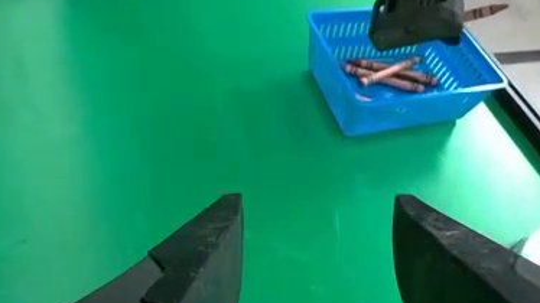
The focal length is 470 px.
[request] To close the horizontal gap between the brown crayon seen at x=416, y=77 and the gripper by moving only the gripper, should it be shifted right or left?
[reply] Right
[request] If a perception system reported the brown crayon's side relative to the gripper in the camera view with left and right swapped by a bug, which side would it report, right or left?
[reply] Left
